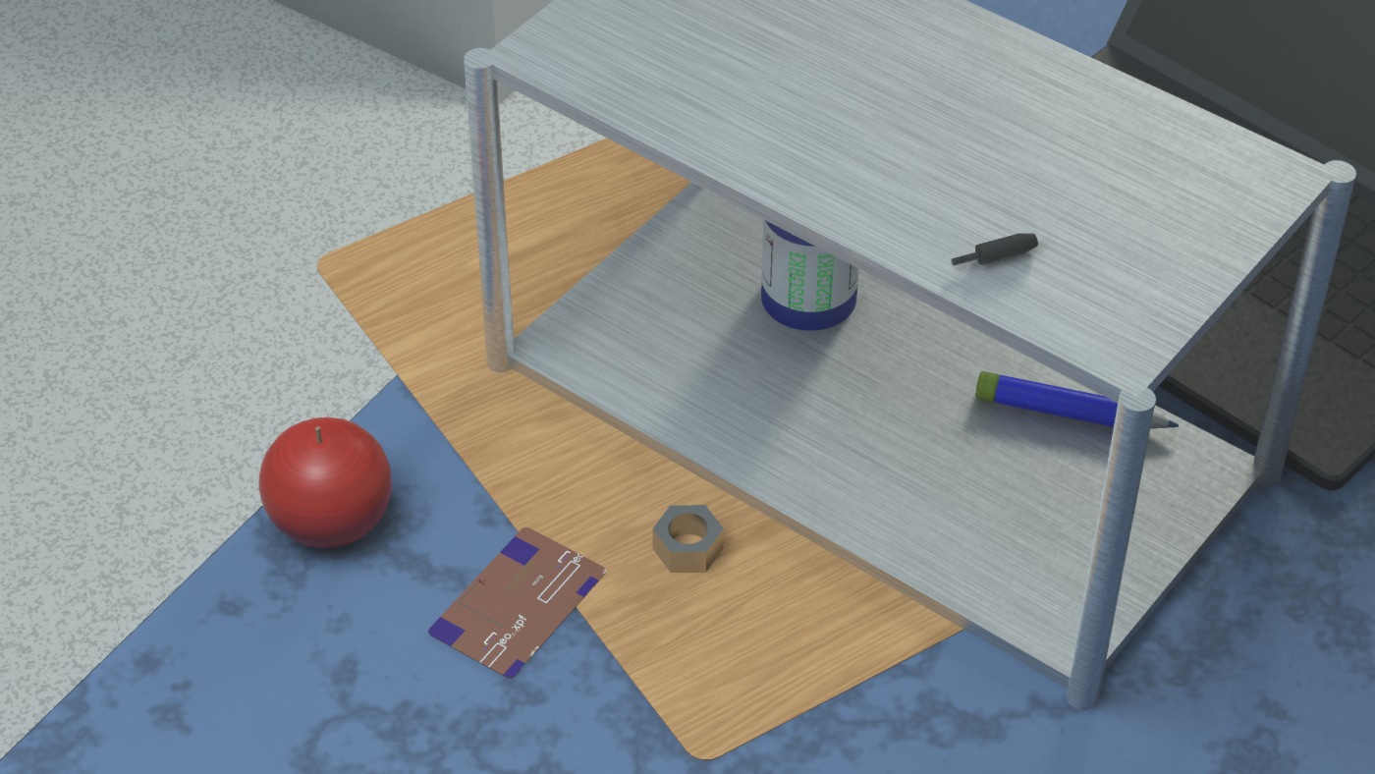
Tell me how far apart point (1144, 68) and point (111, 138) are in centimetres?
138.9

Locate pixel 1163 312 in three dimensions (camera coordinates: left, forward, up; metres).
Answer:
(-0.216, 1.218, 0.034)

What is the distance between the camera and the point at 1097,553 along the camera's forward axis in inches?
49.33

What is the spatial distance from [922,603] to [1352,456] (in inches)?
10.01

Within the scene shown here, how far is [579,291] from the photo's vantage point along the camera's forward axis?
152.6 cm

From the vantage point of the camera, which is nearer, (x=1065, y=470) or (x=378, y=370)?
(x=1065, y=470)

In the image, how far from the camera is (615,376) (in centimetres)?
148.0

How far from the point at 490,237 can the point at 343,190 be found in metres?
1.296

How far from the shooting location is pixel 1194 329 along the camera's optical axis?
121.1cm

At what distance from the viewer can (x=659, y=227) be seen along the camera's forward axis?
156.3 centimetres

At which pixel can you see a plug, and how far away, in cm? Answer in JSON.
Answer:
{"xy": [1000, 248], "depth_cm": 123.4}

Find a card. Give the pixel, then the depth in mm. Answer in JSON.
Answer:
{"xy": [517, 602], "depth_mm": 1382}

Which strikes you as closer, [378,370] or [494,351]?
[494,351]

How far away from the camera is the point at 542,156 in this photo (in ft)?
8.931

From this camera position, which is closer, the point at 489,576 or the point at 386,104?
the point at 489,576

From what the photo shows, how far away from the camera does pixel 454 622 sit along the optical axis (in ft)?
4.504

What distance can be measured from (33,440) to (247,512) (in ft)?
0.729

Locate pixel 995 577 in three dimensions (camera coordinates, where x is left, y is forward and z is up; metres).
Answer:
(-0.159, 1.383, -0.098)

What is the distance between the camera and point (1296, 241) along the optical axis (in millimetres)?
1552
